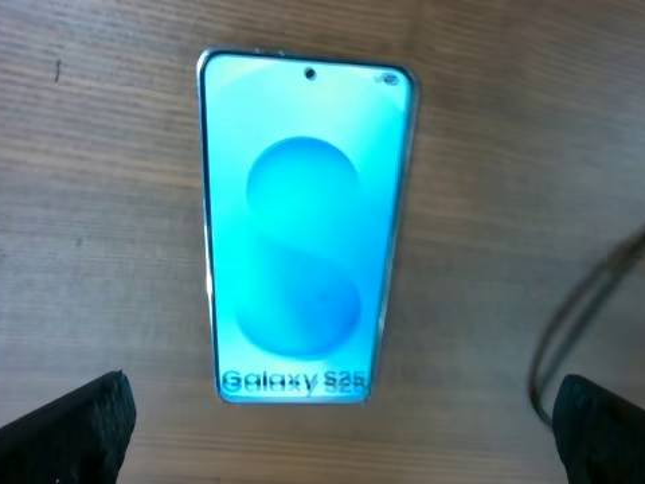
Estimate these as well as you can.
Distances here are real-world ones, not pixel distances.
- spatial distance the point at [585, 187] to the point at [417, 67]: 0.09 meters
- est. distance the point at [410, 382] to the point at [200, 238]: 0.12 meters
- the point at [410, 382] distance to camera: 0.21 meters
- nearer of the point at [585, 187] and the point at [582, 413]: The point at [582, 413]
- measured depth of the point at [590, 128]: 0.16 meters
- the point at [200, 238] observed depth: 0.17 meters
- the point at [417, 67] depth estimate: 0.15 meters
